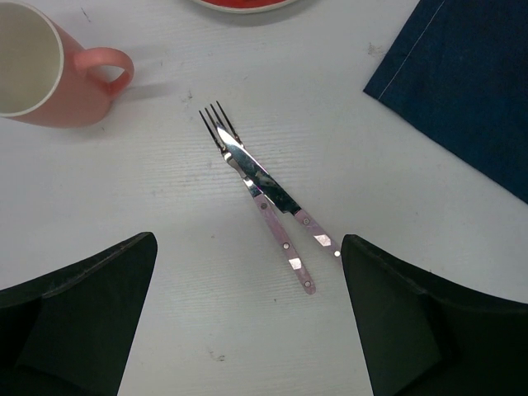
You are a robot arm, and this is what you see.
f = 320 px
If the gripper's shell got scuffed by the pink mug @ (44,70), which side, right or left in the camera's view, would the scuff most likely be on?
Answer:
left
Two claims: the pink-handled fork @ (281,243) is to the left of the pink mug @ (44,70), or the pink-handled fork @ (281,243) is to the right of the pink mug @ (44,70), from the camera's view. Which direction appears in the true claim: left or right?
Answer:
right
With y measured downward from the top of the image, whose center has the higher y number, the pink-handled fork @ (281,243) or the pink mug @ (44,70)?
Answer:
the pink-handled fork
